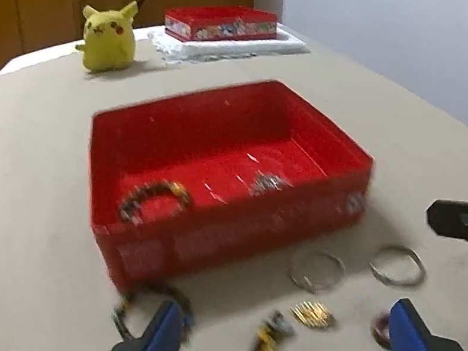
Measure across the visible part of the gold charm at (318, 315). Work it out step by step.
Physical size ≈ 3.0 cm
Edge pixels: (293, 315), (332, 315)
Size in pixels = 332 − 293 = 39 px
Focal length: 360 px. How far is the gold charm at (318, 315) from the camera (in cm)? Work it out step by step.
Depth = focal length × physical size ÷ size in pixels = 360 × 3.0 ÷ 39 = 27.7 cm
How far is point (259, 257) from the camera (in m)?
0.315
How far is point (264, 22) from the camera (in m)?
0.847
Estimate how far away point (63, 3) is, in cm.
154.8
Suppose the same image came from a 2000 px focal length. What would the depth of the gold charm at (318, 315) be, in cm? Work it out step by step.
Depth = focal length × physical size ÷ size in pixels = 2000 × 3.0 ÷ 39 = 153.8 cm
